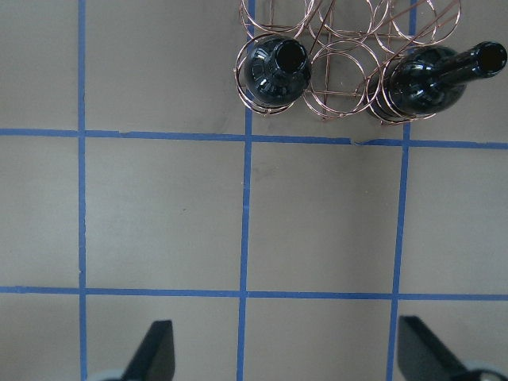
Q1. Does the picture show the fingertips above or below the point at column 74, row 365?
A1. above

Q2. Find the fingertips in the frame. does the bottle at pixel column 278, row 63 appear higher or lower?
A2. higher

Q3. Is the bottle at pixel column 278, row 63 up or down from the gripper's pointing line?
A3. up

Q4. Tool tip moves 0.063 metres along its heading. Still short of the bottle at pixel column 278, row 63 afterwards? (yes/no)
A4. yes

